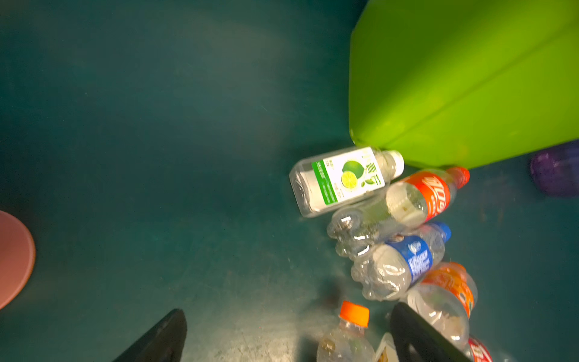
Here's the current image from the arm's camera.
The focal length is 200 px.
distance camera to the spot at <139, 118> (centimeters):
23.5
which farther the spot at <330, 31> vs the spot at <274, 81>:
spot at <330, 31>
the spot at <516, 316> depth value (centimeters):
34.0
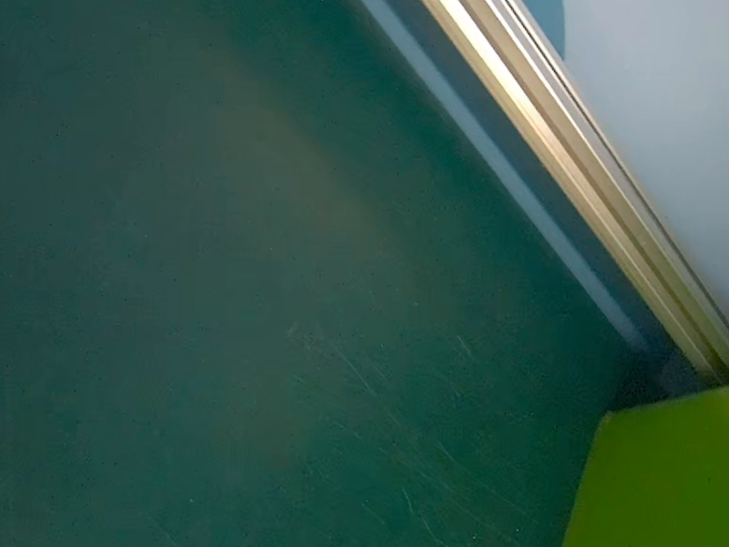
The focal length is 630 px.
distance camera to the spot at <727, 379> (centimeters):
49.1
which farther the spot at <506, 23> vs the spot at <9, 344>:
spot at <506, 23>
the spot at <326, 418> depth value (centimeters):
32.5
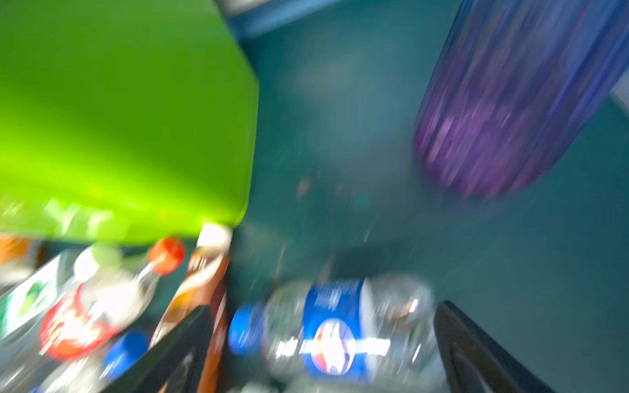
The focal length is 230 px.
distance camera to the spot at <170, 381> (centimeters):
8.3
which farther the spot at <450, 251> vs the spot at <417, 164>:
spot at <417, 164>
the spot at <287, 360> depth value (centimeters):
16.6
